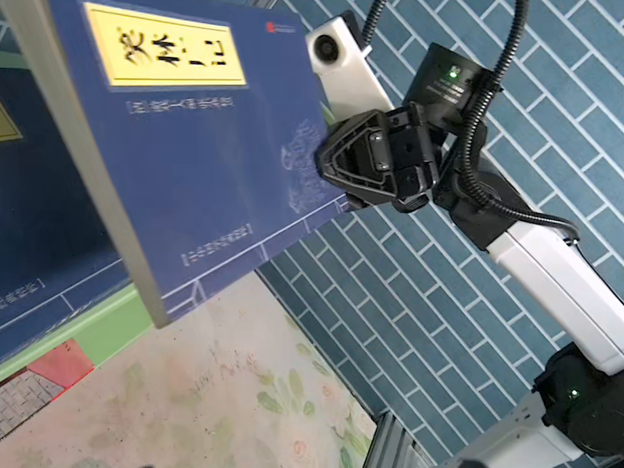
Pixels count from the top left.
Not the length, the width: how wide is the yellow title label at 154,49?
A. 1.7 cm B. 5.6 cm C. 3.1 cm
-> C
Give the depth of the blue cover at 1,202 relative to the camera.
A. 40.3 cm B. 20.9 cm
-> B
